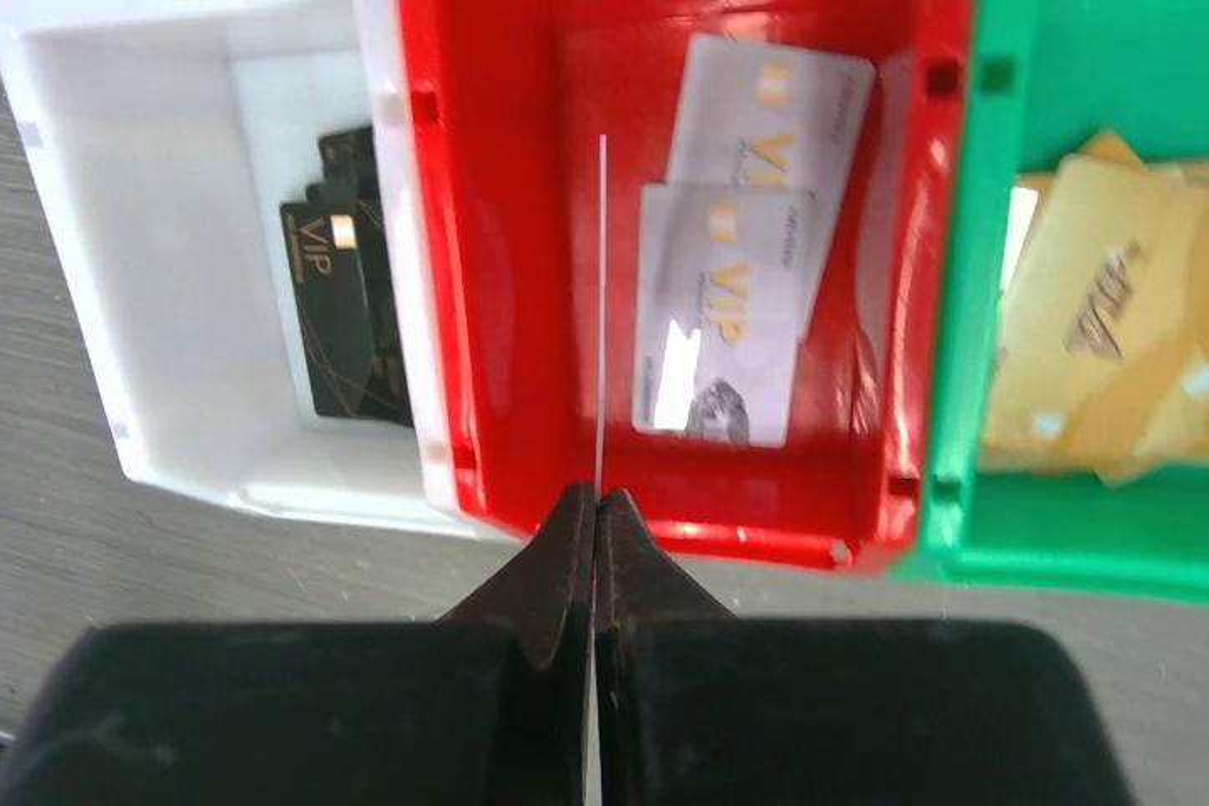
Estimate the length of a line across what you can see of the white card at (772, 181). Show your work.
Physical size ≈ 5.4 cm
Endpoints: (671, 154), (841, 200)
Size in pixels = sqrt((841 - 671)^2 + (200 - 154)^2) = 176 px
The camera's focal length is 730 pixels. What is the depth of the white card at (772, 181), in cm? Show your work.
Distance = focal length * physical size / size in pixels = 730 * 5.4 / 176 = 22.4 cm
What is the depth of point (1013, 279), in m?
0.211
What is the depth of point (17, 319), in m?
0.325
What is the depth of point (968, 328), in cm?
15.5
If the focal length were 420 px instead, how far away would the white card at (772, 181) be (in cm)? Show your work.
Distance = focal length * physical size / size in pixels = 420 * 5.4 / 176 = 12.9 cm
